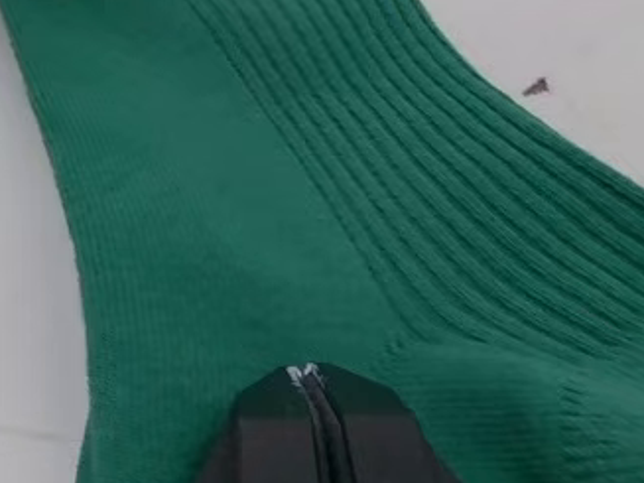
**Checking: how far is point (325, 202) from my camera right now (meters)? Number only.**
0.124

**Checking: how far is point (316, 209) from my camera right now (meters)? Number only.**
0.122

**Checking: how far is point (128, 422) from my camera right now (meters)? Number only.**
0.093

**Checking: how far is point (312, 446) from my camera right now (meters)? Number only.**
0.069

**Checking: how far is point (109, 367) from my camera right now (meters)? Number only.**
0.098

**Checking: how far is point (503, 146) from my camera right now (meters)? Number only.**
0.124

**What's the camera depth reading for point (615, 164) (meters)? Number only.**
0.130

